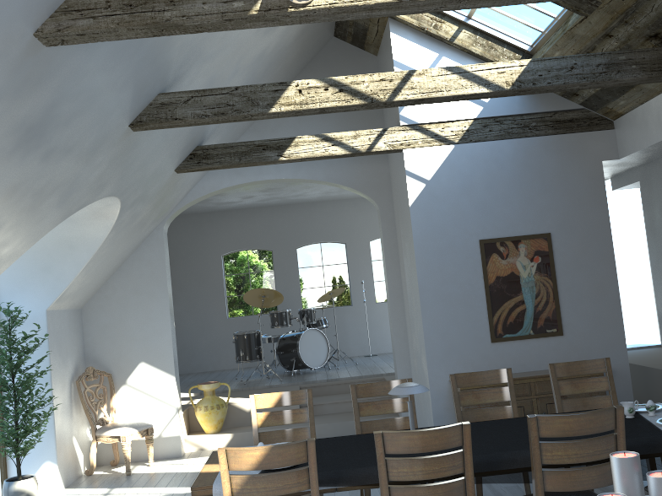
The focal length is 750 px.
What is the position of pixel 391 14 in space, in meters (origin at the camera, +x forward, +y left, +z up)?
(3.89, -0.31, 1.22)

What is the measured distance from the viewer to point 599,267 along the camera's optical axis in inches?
302

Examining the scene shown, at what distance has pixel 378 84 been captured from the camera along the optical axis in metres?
5.71

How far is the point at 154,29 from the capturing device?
376cm

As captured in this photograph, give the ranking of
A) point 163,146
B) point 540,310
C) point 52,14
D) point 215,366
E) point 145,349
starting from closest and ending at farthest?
point 52,14 → point 163,146 → point 540,310 → point 145,349 → point 215,366

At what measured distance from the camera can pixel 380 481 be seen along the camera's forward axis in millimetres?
3594

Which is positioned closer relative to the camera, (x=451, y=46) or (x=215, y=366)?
(x=451, y=46)

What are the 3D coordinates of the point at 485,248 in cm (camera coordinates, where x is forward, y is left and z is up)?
(763, -157, 0)

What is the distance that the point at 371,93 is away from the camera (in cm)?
571

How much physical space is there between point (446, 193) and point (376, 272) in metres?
6.56

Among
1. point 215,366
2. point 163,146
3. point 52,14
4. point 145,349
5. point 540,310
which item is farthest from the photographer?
point 215,366

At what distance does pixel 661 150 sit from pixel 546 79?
92.3 inches

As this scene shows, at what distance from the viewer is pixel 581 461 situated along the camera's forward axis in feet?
11.8

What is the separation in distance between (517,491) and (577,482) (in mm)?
2452

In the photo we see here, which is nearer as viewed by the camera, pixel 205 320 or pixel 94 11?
pixel 94 11

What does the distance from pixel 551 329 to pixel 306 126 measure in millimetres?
3657

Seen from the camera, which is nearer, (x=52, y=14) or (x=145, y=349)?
(x=52, y=14)

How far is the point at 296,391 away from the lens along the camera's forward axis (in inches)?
219

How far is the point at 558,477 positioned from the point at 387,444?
2.75 feet

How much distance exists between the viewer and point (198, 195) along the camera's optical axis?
349 inches

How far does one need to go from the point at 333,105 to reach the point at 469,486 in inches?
123

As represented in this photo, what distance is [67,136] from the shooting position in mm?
4867

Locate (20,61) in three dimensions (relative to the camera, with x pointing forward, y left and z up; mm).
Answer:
(3746, 1565, 943)
